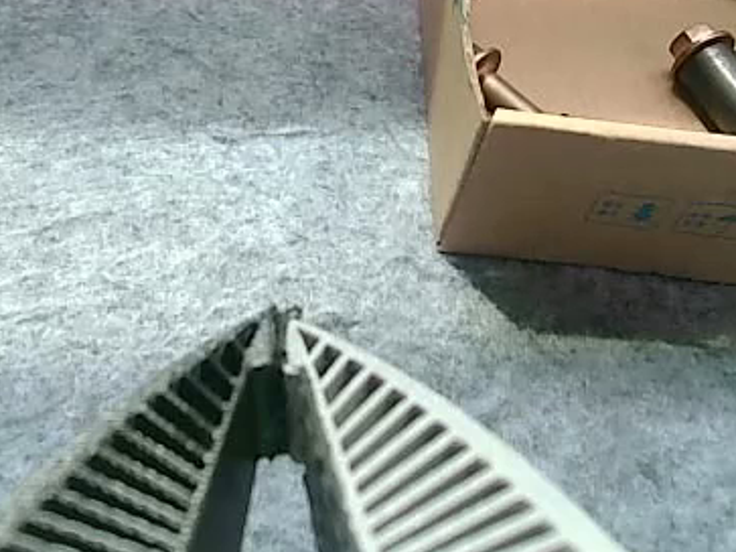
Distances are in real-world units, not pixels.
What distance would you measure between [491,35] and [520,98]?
0.153ft

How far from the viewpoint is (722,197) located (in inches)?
8.71

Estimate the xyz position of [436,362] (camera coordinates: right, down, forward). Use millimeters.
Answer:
(16, 21, 223)

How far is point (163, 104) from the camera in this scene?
255 millimetres

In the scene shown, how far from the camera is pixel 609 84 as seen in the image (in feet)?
0.95

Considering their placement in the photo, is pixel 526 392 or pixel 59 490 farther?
pixel 526 392

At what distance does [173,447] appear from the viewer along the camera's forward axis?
10.6cm

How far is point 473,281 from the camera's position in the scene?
0.24 meters

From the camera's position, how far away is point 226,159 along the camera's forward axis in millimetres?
248

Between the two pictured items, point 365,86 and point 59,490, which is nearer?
point 59,490

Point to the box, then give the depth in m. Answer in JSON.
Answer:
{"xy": [700, 212], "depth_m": 0.226}

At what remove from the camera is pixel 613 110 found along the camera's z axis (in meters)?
0.28

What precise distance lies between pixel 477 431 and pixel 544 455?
0.12 metres

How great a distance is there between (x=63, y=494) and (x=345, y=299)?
137 mm

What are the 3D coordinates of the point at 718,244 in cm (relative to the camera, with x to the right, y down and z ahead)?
(8.9, -0.8, 23.7)

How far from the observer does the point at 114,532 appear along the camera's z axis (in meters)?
0.09

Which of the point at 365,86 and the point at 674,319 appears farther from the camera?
the point at 365,86
